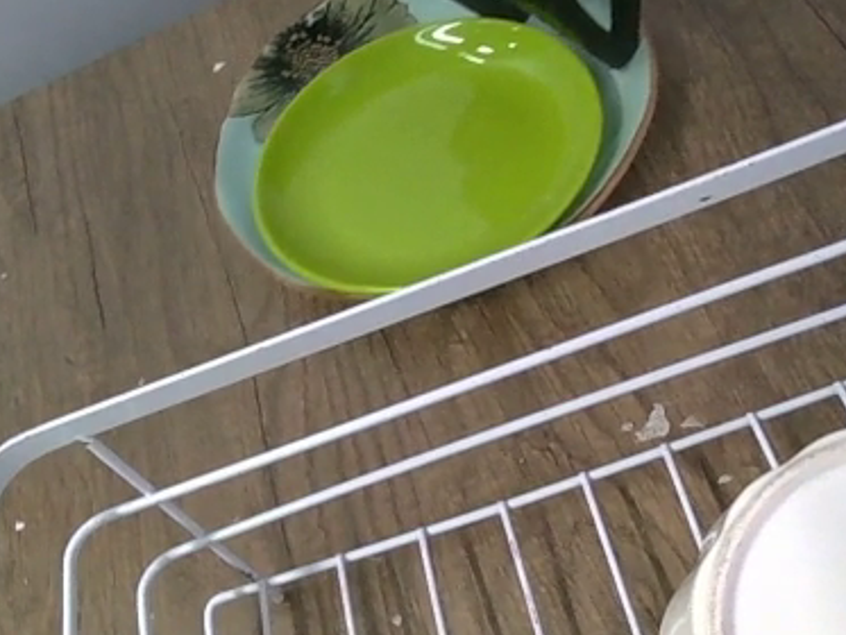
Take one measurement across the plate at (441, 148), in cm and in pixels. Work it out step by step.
True span ≈ 15.4 cm
Edges: (257, 214), (595, 84)
Span in the image = sqrt((595 - 257)^2 + (214 - 84)^2) = 362 px
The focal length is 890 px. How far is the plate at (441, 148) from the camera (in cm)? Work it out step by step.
Depth = focal length * true span / span in the image = 890 * 15.4 / 362 = 37.9 cm
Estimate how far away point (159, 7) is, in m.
0.552
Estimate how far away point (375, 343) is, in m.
0.367
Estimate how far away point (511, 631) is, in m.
0.303
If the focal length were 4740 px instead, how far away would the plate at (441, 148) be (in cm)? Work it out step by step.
Depth = focal length * true span / span in the image = 4740 * 15.4 / 362 = 201.6 cm
